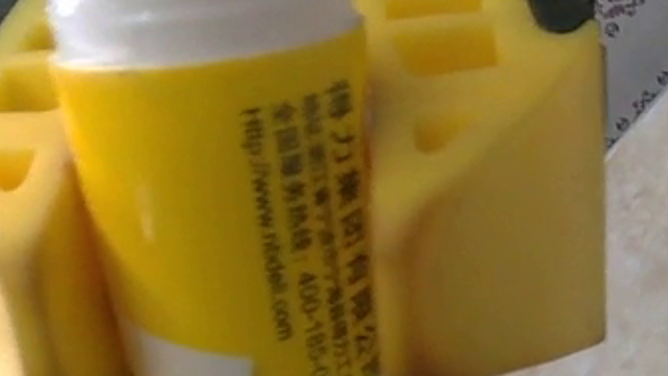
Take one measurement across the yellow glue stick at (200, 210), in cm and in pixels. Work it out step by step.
Physical size ≈ 2.1 cm
Endpoints: (98, 226), (366, 186)
Size in the image = √((366 − 98)² + (226 − 186)²) = 271 px
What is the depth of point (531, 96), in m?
0.07
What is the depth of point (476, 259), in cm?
6.4
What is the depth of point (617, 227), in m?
0.64
